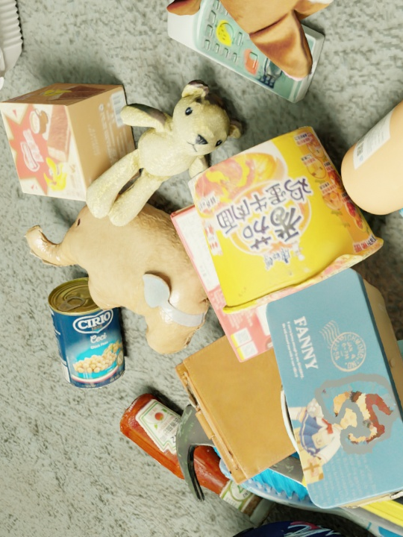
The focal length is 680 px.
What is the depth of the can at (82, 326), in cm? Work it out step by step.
Edge pixels: (77, 278), (101, 387)
Actual size ~ 12.9 cm
Size in pixels = sqrt((101 - 77)**2 + (387 - 278)**2) = 112 px
Distance = focal length * actual size / size in pixels = 680 * 12.9 / 112 = 78.3 cm
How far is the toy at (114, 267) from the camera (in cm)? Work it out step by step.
Edge pixels: (33, 226), (185, 347)
Actual size ~ 19.9 cm
Size in pixels = sqrt((185 - 33)**2 + (347 - 226)**2) = 194 px
Distance = focal length * actual size / size in pixels = 680 * 19.9 / 194 = 69.8 cm
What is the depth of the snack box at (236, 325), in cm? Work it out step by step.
Edge pixels: (191, 205), (261, 353)
Actual size ~ 15.0 cm
Size in pixels = sqrt((261 - 191)**2 + (353 - 205)**2) = 164 px
Distance = focal length * actual size / size in pixels = 680 * 15.0 / 164 = 62.2 cm
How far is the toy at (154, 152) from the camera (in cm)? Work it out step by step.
Edge pixels: (85, 202), (224, 105)
Actual size ~ 14.9 cm
Size in pixels = sqrt((224 - 85)**2 + (202 - 105)**2) = 169 px
Distance = focal length * actual size / size in pixels = 680 * 14.9 / 169 = 60.0 cm
